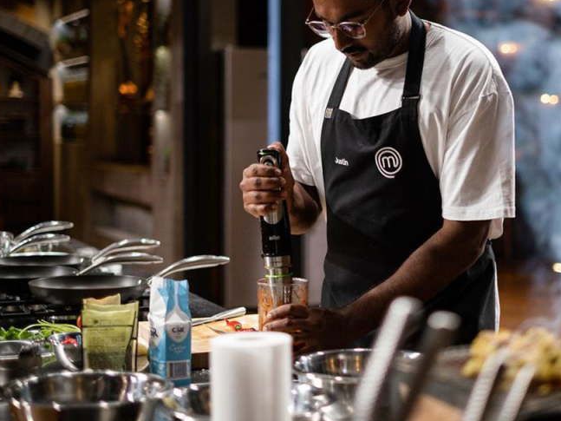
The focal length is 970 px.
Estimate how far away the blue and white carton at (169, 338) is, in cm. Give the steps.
Edge pixels: (170, 278), (170, 382)
Real size: about 18.2 cm
Apparent size = 382 - 278 = 104 px
Distance = focal length * real size / apparent size = 970 * 18.2 / 104 = 169.8 cm
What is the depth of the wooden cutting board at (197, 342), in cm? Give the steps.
Edge pixels: (137, 338), (256, 330)
Real size: about 25.1 cm
Apparent size = sqrt((256 - 137)^2 + (338 - 330)^2) = 119 px
Distance = focal length * real size / apparent size = 970 * 25.1 / 119 = 204.6 cm
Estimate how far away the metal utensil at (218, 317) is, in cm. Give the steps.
Edge pixels: (191, 323), (246, 310)
Real size: about 12.5 cm
Apparent size = sqrt((246 - 191)^2 + (323 - 310)^2) = 57 px
Distance = focal length * real size / apparent size = 970 * 12.5 / 57 = 212.7 cm
